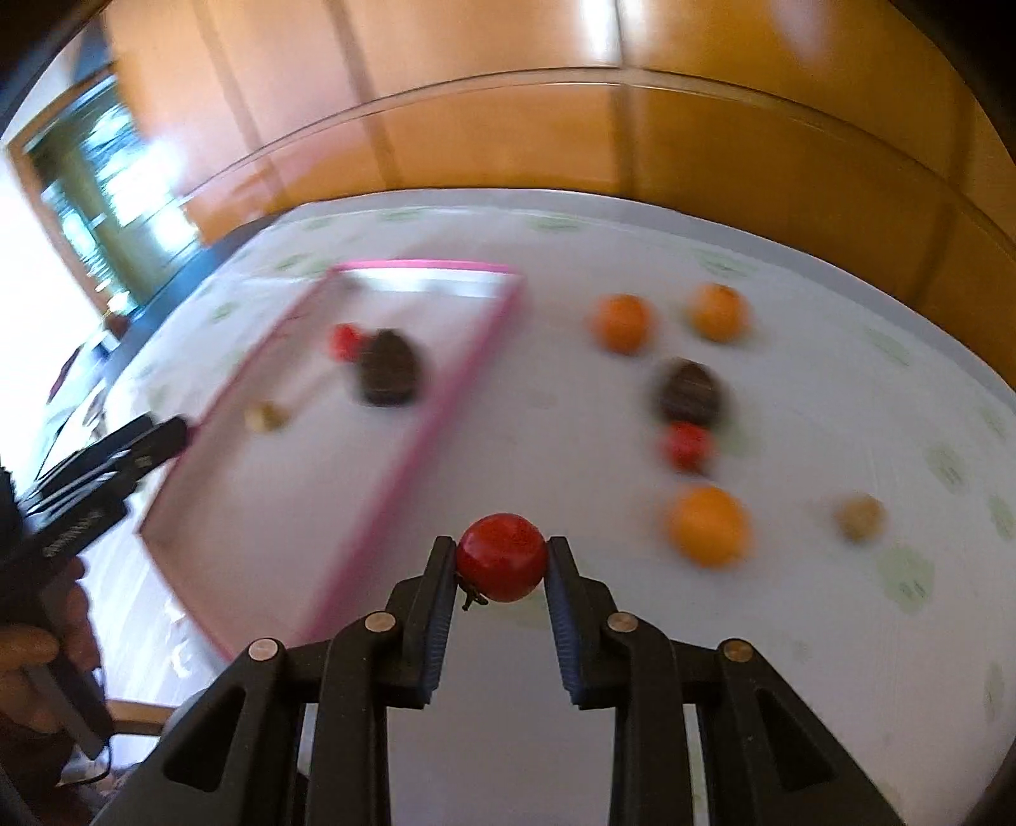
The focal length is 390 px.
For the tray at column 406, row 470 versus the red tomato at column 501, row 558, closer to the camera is the red tomato.
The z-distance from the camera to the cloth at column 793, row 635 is one hundred thirty-three millimetres.
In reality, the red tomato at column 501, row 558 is twenty-seven millimetres wide.
